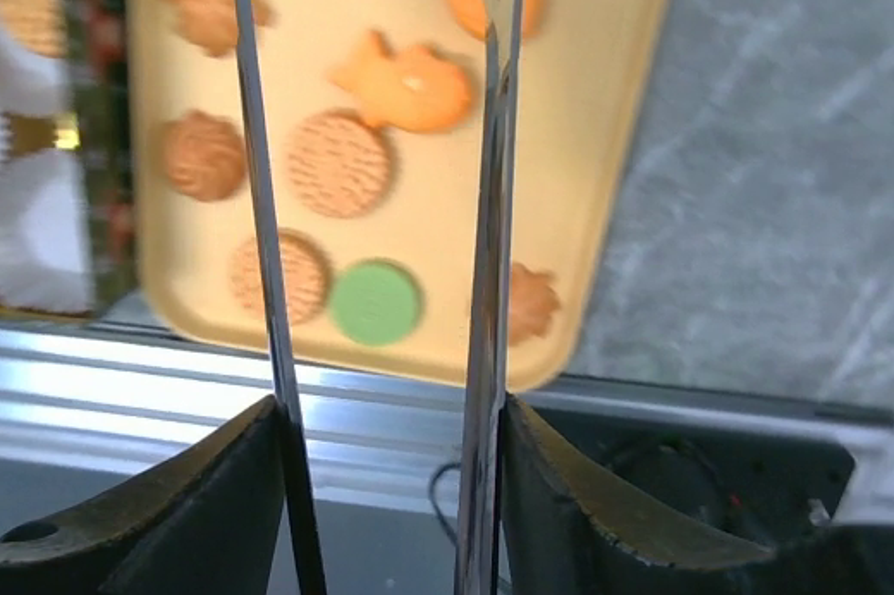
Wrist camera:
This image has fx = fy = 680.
(1) Compared with the gripper, is the green cookie farther left?
Options: Yes | No
Solution: Yes
(2) Would a person carrying the green cookie over to the tray seen at column 583, row 145 have to move it toward the right or the left side of the photo?
Options: right | left
Solution: right
(3) On screen, relative to the tray seen at column 583, row 145, is the green cookie up or down?
Options: down | up
Solution: down
